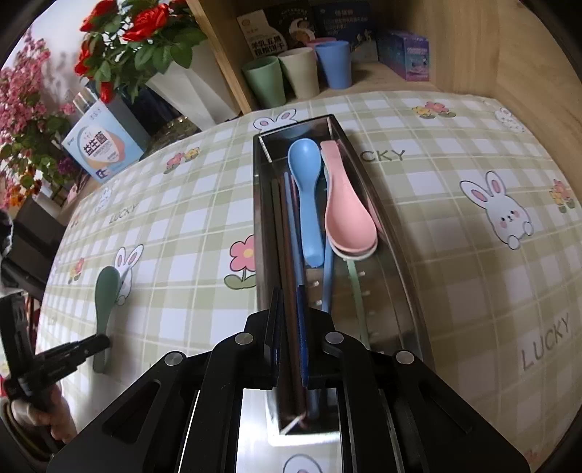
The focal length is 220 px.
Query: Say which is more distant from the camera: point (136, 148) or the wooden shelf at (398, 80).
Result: Point (136, 148).
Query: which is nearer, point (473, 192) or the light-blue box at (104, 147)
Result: Point (473, 192).
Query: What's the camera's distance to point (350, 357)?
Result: 0.067 meters.
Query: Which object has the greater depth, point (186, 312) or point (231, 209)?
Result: Point (231, 209).
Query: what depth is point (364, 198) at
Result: 0.169 meters.
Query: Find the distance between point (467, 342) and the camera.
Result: 0.114 meters.
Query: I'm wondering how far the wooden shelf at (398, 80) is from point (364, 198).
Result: 0.426 meters.
